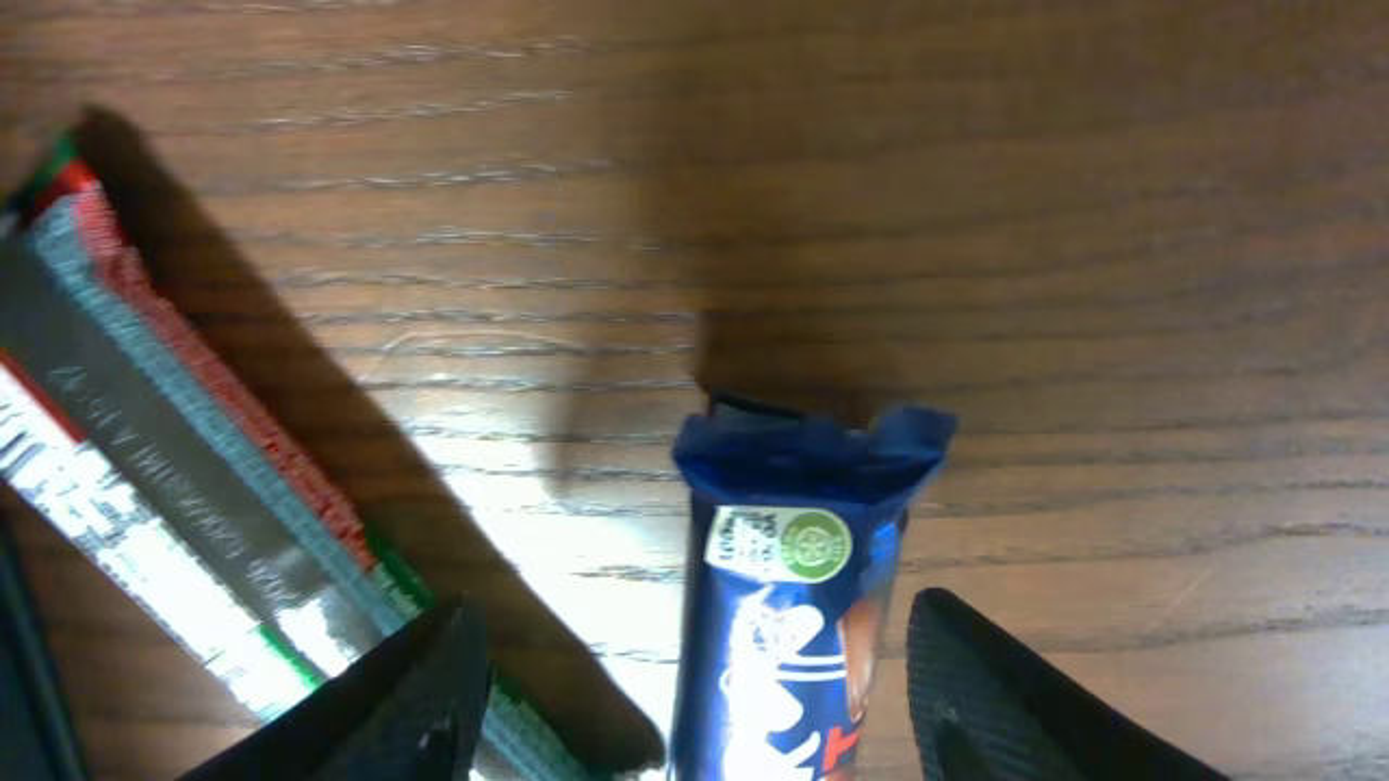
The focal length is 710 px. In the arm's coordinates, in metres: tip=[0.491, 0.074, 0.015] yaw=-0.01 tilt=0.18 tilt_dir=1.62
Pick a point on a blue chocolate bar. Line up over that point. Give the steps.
Blue chocolate bar: pixel (784, 630)
Going straight down, the gripper lands at: (687, 606)
Gap right in the picture ≈ 0.014 m
Gap up in the picture ≈ -0.001 m
Picture right, in the arm's axes = (cos(yaw), sin(yaw)) = (cos(-0.01), sin(-0.01)) = (1.000, -0.010)
Picture up, in the arm's axes = (-sin(yaw), cos(yaw)) = (0.010, 1.000)
Move = gap right × picture right + gap up × picture up = 0.014 × (1.000, -0.010) + (-0.001) × (0.010, 1.000) = (0.014, -0.001) m
New position = tip + move = (0.491, 0.074) + (0.014, -0.001) = (0.505, 0.073) m
Distance to move = √(0.014² + (-0.001)²) = 0.014 m
Lined up already (within 0.02 m)? 0.014 < 0.02, so yes
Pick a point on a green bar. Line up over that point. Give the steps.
Green bar: pixel (176, 500)
Going straight down, the gripper lands at: (687, 606)
Gap right in the picture ≈ -0.072 m
Gap up in the picture ≈ 0.018 m
Picture right, in the arm's axes = (cos(yaw), sin(yaw)) = (cos(-0.01), sin(-0.01)) = (1.000, -0.010)
Picture up, in the arm's axes = (-sin(yaw), cos(yaw)) = (0.010, 1.000)
Move = gap right × picture right + gap up × picture up = -0.072 × (1.000, -0.010) + 0.018 × (0.010, 1.000) = (-0.072, 0.019) m
New position = tip + move = (0.491, 0.074) + (-0.072, 0.019) = (0.419, 0.093) m
Distance to move = √((-0.072)² + 0.019²) = 0.074 m
Lined up already (within 0.02 m)? 0.074 ≥ 0.02, so no
